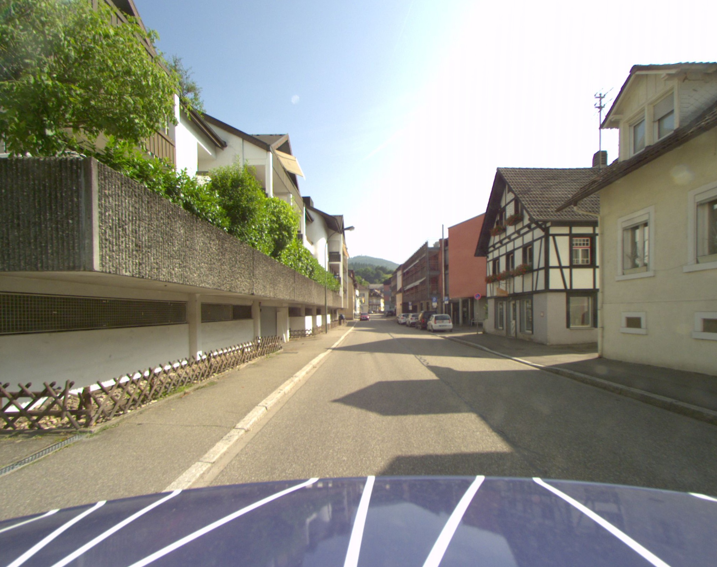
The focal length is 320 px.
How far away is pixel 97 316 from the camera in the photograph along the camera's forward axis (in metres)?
6.15

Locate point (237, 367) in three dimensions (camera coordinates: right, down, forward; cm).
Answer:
(-320, 226, 855)

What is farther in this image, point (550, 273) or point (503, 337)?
point (503, 337)

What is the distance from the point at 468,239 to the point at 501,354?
68.8ft

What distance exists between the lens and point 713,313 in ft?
21.0

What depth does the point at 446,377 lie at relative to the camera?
26.3 ft

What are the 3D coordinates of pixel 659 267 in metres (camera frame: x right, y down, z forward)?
(7.55, -0.39, 7.83)

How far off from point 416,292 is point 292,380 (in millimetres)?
49786

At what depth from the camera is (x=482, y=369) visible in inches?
372

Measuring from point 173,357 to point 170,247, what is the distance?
3987 millimetres

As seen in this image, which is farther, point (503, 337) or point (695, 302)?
point (503, 337)

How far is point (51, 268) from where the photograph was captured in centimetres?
384

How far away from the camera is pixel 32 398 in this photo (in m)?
4.78

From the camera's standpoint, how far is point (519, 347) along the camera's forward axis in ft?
46.4

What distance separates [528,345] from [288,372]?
11610 millimetres

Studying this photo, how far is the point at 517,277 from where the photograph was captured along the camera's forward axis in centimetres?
1556

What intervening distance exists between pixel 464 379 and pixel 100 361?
7.68 metres

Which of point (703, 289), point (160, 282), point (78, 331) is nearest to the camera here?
point (160, 282)

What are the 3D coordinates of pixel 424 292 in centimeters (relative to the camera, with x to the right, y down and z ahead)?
(1029, 144, 4911)

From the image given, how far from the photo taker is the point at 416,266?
173 feet

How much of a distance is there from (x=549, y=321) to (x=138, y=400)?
14.4m

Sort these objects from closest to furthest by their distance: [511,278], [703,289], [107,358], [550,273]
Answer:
[107,358]
[703,289]
[550,273]
[511,278]

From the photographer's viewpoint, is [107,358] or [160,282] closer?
[160,282]
